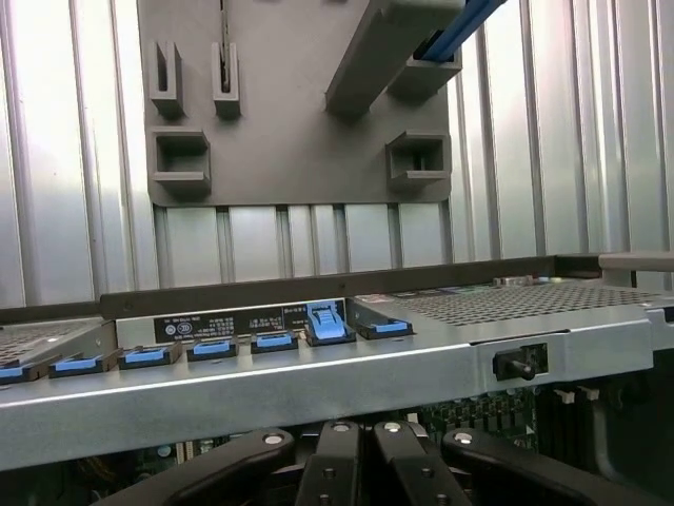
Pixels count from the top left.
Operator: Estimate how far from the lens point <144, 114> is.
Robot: 268 millimetres
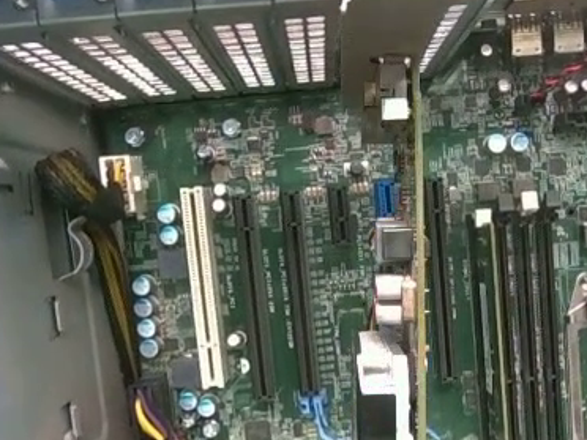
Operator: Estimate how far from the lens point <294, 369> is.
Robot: 277 millimetres
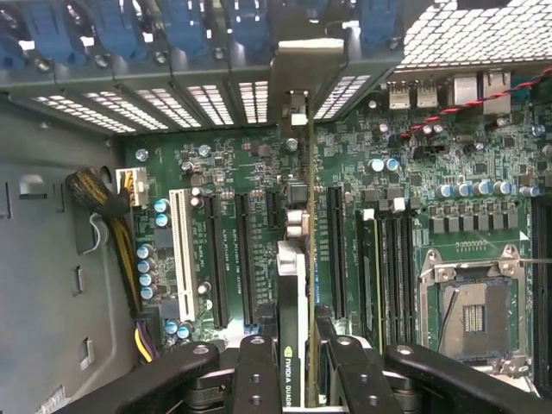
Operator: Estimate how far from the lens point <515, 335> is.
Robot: 241 millimetres
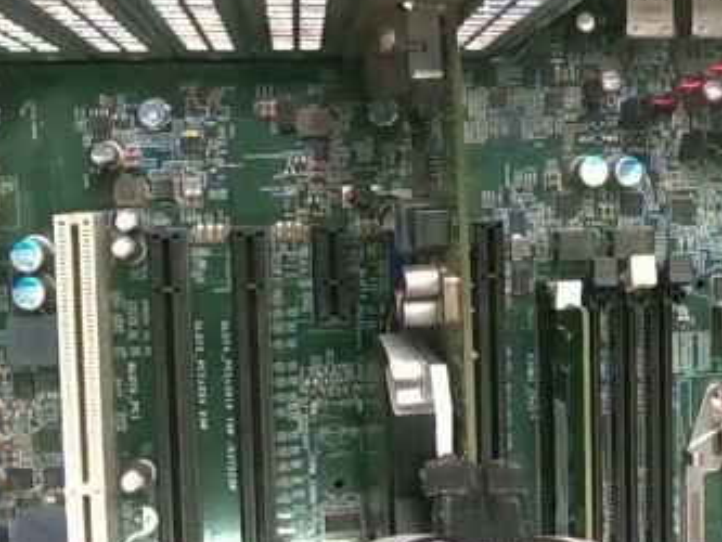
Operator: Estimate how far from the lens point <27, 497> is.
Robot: 226 millimetres
